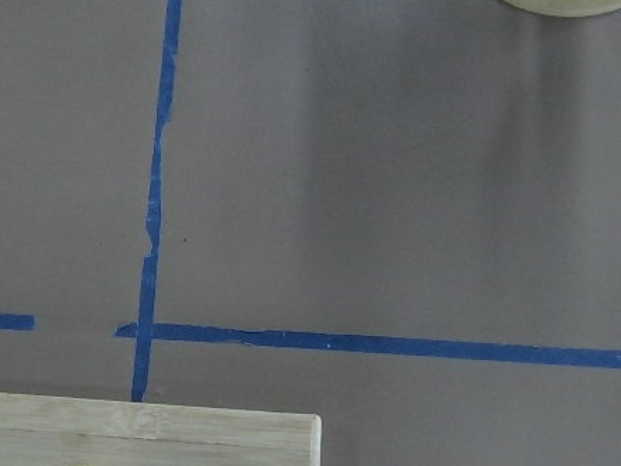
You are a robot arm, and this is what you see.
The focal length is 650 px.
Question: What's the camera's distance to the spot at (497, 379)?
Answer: 37.1 cm

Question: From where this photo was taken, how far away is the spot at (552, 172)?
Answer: 38.7 cm

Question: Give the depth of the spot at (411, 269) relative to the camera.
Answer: 38.6 cm

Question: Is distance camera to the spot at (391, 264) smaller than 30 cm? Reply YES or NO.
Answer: NO

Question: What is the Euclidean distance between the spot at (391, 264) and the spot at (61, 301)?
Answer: 20.6 cm

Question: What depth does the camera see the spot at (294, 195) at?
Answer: 39.9 cm

